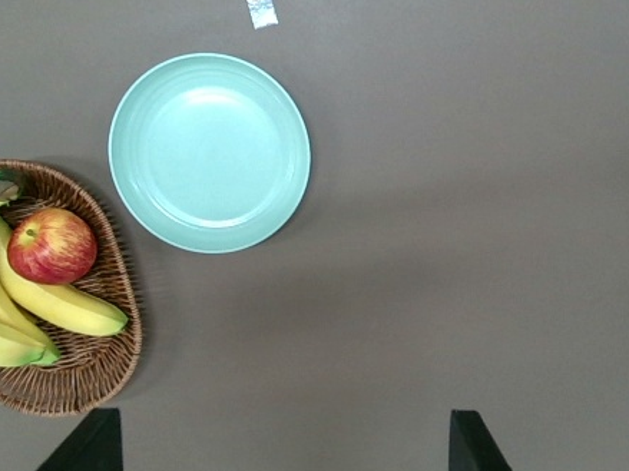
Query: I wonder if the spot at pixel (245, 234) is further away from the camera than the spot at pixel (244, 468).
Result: no
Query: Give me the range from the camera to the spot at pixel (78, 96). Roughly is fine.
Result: 0.56 meters.
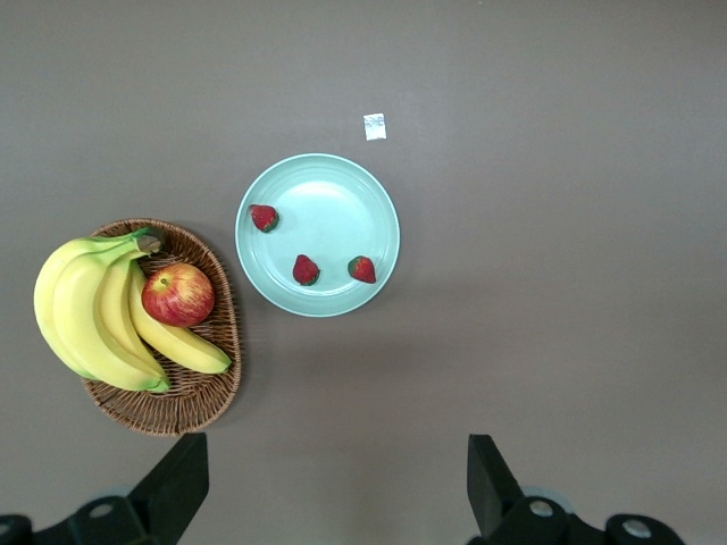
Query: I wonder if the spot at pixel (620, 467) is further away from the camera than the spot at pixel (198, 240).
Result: yes
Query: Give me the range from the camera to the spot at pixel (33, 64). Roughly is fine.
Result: 0.51 meters.
